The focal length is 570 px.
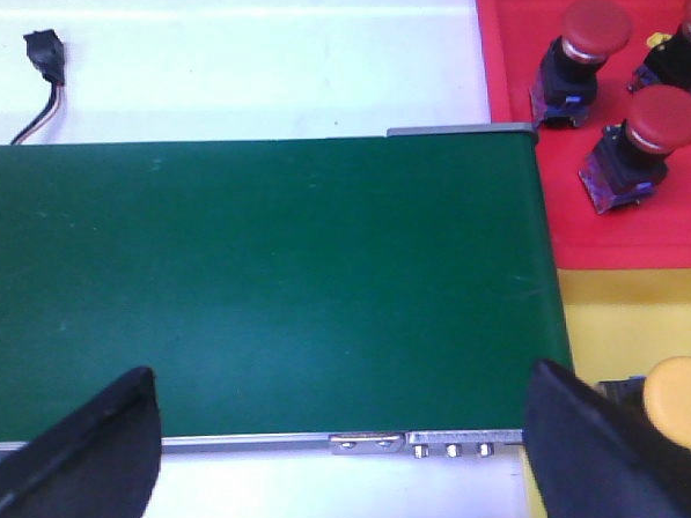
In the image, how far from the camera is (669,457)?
0.079 meters

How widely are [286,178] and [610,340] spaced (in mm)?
203

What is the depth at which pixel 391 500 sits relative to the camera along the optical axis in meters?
0.299

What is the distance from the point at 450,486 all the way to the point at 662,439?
0.774 ft

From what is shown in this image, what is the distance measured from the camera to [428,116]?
38.8cm

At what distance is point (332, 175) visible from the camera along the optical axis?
289 millimetres

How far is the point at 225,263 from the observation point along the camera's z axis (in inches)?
10.72

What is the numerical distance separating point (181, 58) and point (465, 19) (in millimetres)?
208

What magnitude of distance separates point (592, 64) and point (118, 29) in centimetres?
32.1

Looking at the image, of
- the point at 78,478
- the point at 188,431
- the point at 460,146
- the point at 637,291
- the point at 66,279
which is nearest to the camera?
the point at 78,478

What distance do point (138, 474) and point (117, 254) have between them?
7.42 inches

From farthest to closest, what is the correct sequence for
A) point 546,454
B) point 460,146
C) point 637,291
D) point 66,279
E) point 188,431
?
1. point 637,291
2. point 460,146
3. point 66,279
4. point 188,431
5. point 546,454

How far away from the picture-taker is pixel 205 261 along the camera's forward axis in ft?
0.894

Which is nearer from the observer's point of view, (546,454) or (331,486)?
(546,454)

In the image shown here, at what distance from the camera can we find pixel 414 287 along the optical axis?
268mm

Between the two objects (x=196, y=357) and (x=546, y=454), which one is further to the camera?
(x=196, y=357)

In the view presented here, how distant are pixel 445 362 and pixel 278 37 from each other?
0.906 feet

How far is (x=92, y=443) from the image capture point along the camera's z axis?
0.087m

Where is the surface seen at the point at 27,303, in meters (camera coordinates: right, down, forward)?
(-0.147, 0.021, 0.264)

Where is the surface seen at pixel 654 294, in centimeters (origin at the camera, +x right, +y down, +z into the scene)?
(17.5, 2.0, 32.7)

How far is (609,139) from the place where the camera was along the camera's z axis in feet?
1.073

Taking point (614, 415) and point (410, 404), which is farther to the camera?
point (410, 404)

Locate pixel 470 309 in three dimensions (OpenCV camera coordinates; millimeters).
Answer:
(58, 23, 265)
